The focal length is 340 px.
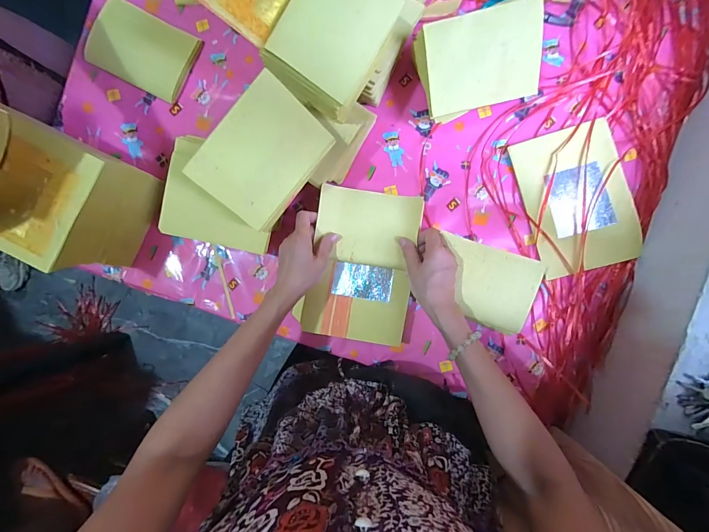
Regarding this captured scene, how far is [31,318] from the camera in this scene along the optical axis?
1272 mm

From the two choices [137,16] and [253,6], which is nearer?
[253,6]

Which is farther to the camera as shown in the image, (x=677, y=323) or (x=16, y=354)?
(x=16, y=354)

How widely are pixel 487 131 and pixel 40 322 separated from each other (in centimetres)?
167.4

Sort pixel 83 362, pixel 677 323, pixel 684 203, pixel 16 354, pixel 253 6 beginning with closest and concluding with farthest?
pixel 253 6
pixel 677 323
pixel 684 203
pixel 16 354
pixel 83 362

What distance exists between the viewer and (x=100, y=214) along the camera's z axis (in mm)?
462

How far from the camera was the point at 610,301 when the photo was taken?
0.56 meters

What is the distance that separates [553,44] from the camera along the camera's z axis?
1.842 feet

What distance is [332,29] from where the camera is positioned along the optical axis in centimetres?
41.5

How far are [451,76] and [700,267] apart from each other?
1.399ft

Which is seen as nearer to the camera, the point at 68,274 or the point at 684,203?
the point at 684,203

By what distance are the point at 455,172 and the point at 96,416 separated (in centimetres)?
153.8

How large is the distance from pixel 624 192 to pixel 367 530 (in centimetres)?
60.6

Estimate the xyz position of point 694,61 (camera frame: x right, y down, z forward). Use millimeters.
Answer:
(560, -337, 553)

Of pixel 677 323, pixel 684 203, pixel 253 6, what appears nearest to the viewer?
pixel 253 6

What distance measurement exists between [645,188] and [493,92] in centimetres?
31.4

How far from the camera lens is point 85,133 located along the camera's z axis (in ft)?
1.86

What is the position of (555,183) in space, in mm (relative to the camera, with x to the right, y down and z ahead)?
(335, -137, 561)

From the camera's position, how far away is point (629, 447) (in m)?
0.46

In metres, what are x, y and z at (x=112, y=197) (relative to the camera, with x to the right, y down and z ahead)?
(-0.337, -0.095, 0.467)

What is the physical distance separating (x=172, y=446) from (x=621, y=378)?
23.91 inches

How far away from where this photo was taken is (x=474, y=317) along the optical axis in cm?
51.5

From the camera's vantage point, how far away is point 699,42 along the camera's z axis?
555 millimetres
